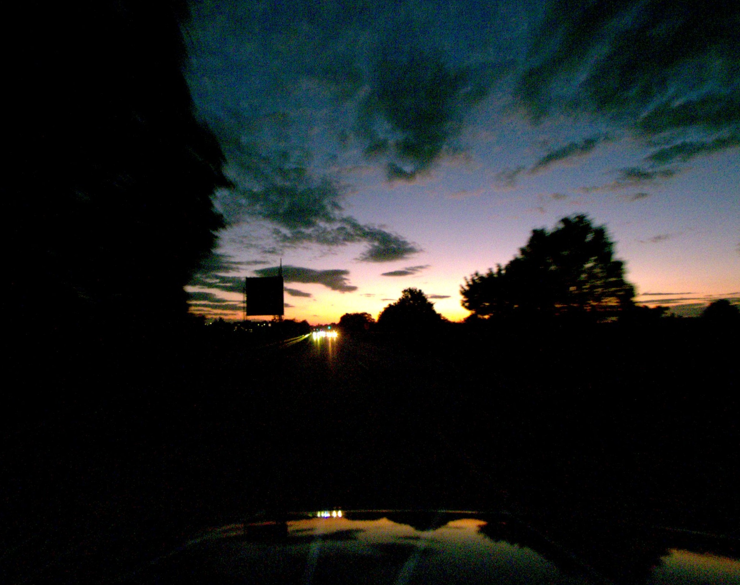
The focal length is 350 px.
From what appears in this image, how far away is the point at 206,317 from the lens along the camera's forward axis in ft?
49.2

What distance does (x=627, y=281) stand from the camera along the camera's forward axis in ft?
111

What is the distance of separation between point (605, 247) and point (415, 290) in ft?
165

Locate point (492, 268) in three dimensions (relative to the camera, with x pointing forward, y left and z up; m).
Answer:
(43.01, -13.61, 2.42)

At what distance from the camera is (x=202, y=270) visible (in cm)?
1260

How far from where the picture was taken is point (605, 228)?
108 feet

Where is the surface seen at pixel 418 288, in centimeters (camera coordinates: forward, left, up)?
(8197, -1015, 46)

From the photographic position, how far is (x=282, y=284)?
3282 centimetres

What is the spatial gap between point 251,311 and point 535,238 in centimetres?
2701

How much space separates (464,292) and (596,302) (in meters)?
16.2

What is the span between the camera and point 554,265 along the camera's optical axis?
3270cm

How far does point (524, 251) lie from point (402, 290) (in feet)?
155

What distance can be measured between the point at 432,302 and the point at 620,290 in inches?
1894

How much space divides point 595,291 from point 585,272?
248cm

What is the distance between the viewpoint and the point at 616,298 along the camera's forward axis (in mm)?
32908

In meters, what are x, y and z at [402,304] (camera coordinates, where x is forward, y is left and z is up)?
(80.89, -6.64, -3.10)

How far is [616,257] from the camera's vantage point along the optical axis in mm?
31740

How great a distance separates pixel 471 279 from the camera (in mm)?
44708
